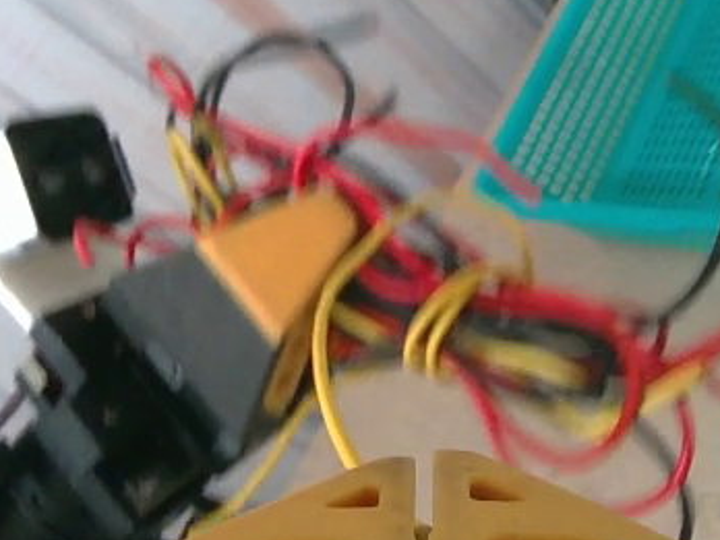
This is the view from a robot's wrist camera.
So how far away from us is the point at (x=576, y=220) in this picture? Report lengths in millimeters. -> Along the camera's viewing axis, the point at (x=576, y=220) is 522 millimeters out.
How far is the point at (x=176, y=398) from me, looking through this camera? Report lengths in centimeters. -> From the lens, the point at (x=176, y=398) is about 24.3 centimeters away.
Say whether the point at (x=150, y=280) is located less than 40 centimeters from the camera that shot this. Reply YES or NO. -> YES.
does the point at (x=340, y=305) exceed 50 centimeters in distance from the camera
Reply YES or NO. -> NO.
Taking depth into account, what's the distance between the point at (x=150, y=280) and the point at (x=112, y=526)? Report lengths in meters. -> The distance from the point at (x=150, y=280) to the point at (x=112, y=526) is 0.067 meters.
